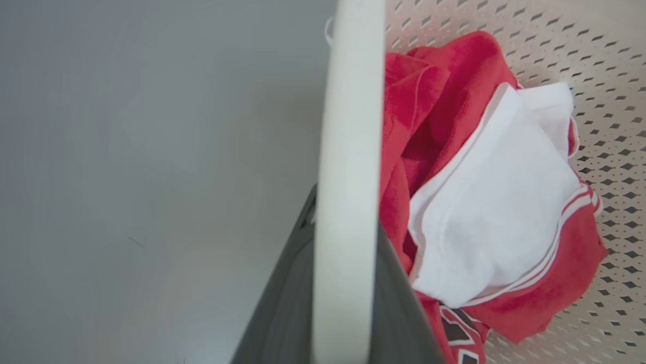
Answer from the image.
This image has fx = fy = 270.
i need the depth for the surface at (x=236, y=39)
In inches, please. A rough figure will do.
8 in.
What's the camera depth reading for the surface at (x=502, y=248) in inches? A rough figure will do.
5 in.
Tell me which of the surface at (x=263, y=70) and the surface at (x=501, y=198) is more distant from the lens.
The surface at (x=263, y=70).
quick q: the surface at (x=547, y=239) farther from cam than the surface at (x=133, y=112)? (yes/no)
No.
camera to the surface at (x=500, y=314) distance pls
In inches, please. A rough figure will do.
6 in.
